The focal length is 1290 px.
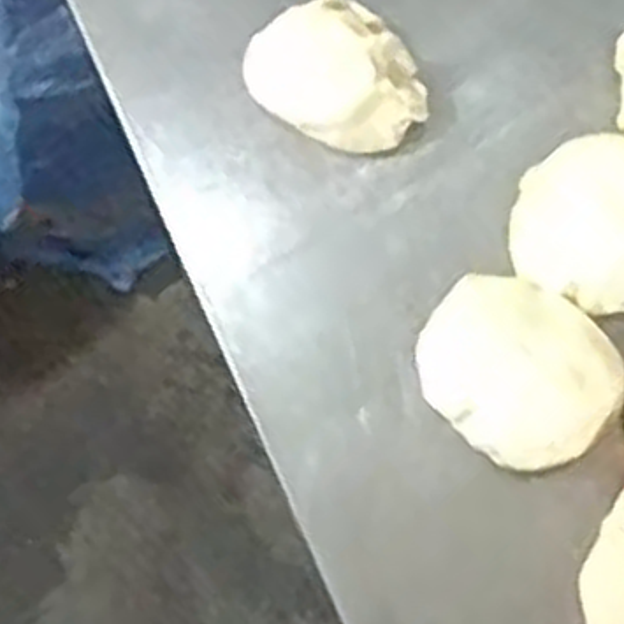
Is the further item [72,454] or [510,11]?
[72,454]

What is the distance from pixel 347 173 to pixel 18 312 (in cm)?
83.0

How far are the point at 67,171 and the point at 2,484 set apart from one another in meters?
0.320

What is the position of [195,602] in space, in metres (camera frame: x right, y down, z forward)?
(-0.111, 0.275, 1.279)

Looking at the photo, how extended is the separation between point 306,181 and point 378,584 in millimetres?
171

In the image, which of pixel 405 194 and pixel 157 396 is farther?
pixel 157 396

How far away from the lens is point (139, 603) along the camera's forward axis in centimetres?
128.7

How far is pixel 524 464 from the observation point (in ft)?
1.658

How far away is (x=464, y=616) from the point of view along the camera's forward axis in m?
0.519

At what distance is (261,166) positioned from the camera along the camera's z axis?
56.5cm

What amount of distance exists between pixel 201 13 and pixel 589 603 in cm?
30.5

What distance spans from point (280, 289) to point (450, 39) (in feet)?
0.458

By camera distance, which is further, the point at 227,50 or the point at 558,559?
the point at 227,50

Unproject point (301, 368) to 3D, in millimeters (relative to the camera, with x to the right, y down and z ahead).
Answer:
(-4, 23, 539)

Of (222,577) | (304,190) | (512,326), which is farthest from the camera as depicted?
(222,577)

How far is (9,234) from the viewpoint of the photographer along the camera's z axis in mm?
1304

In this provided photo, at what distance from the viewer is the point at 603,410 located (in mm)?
500

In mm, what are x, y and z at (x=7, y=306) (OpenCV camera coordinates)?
(-309, -7, 1328)

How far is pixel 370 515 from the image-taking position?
20.67 inches

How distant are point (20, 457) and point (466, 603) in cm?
88.3

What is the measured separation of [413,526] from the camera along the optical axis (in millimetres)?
525

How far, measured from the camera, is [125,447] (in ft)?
4.337

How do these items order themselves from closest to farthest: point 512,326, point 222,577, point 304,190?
1. point 512,326
2. point 304,190
3. point 222,577
